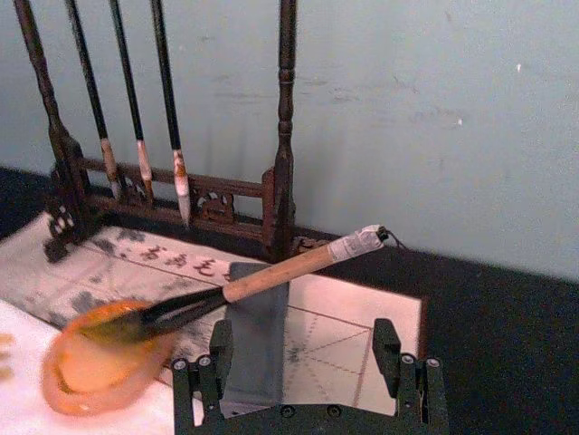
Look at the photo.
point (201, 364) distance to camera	14 cm.
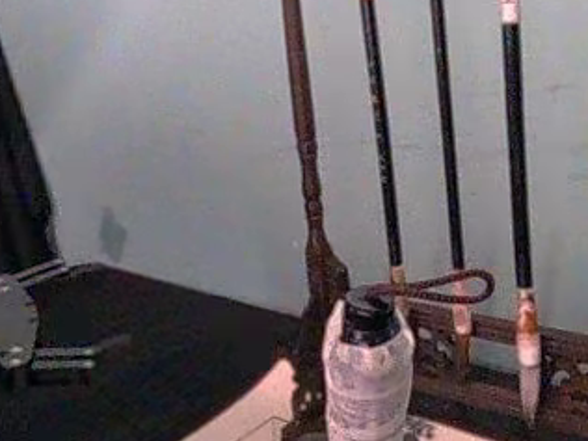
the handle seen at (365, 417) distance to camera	11 cm.
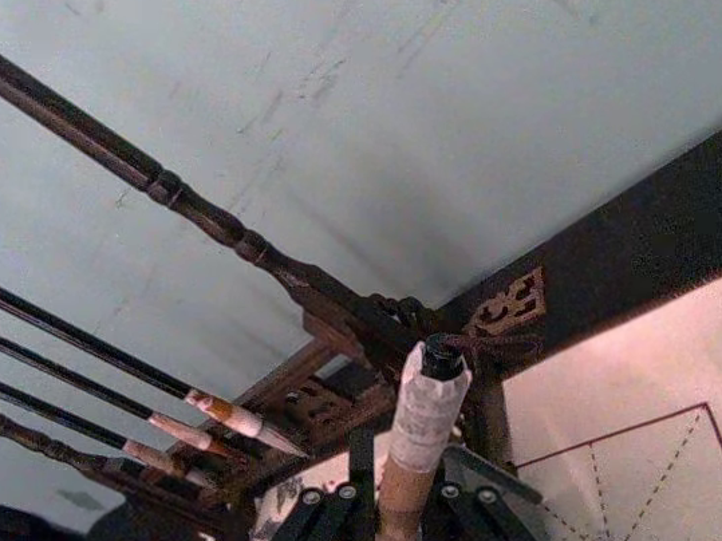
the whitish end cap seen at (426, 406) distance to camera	12 cm.
